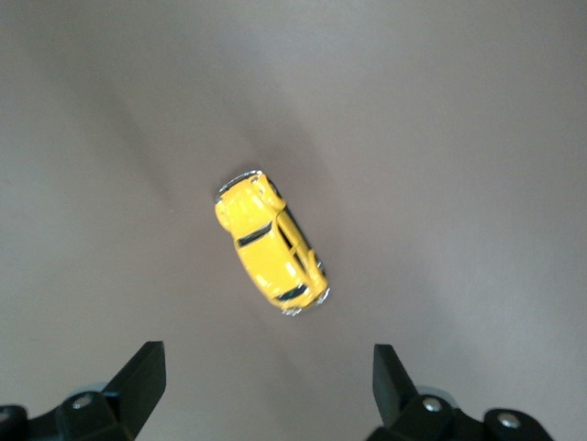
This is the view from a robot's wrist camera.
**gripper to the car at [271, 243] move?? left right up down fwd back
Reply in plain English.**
To get to the car at [271, 243]: 0.5 cm to the left, 3.6 cm up and 8.0 cm forward.

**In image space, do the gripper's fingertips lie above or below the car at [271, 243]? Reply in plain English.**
In the picture, the gripper's fingertips are below the car at [271, 243].

